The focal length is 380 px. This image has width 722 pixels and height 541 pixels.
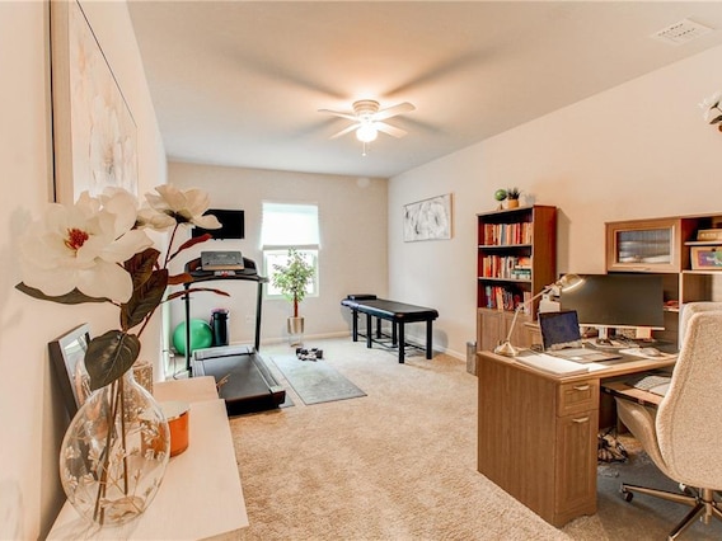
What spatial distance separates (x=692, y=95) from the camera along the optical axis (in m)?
2.67

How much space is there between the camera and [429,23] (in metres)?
2.23

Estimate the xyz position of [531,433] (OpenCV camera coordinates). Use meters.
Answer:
(0.89, 0.85, 1.99)

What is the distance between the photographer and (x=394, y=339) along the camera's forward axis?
566 cm

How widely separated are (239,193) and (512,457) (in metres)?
4.98

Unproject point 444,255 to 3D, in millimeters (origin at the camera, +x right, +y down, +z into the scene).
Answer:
(1138, -201, 5227)

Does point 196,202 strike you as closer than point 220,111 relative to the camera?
Yes

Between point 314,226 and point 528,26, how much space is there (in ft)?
14.2

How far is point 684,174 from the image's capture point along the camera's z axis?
272 centimetres

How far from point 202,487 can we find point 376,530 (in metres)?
1.28

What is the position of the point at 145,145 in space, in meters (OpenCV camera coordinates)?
(-1.57, -0.91, 2.77)

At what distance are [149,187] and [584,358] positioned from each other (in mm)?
3215

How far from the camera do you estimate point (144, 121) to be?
276 centimetres

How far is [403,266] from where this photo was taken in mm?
6235

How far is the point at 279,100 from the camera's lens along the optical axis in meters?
3.30

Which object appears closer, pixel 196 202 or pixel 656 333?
pixel 196 202

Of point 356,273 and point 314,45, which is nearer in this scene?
point 314,45

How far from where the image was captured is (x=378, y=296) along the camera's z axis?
6639 mm

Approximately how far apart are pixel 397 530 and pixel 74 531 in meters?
1.53

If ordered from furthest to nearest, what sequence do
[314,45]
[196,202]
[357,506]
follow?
[314,45]
[357,506]
[196,202]

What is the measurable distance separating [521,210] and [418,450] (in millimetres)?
2468

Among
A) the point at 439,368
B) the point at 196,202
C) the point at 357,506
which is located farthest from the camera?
the point at 439,368

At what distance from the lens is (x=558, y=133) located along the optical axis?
11.9 ft
